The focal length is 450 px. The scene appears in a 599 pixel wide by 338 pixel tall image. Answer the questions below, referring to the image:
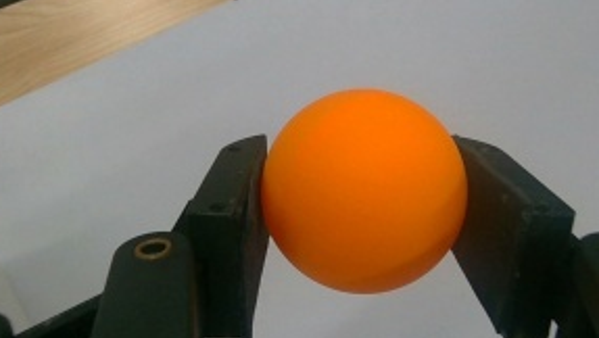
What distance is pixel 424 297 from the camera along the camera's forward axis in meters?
0.224

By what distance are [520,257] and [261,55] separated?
244mm

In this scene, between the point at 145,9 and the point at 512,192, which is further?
the point at 145,9

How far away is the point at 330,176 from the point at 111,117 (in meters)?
0.217

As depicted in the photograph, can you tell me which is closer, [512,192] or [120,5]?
[512,192]

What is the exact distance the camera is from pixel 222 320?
8.0cm

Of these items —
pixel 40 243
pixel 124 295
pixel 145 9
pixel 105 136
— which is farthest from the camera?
pixel 145 9

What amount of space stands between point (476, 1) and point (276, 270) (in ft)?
0.817

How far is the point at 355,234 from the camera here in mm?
82

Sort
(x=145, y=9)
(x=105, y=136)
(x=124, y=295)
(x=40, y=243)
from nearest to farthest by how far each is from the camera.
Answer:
(x=124, y=295), (x=40, y=243), (x=105, y=136), (x=145, y=9)

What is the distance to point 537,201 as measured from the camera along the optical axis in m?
0.073

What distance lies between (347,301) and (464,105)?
0.147 metres

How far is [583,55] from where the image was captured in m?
0.311

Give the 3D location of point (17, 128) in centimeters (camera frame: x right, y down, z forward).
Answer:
(-16.0, -2.3, 25.8)

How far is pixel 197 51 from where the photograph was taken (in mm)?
292

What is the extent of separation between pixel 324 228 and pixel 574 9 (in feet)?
1.145

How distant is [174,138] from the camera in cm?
26.0

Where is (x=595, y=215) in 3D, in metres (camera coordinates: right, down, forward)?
(0.169, 0.027, 0.252)

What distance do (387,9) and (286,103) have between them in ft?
0.365

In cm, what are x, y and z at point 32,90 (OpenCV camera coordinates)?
(-17.3, -5.1, 29.4)

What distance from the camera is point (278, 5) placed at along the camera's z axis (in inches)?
12.43

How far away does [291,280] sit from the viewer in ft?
0.738

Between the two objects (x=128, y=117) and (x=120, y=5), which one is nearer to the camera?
(x=128, y=117)
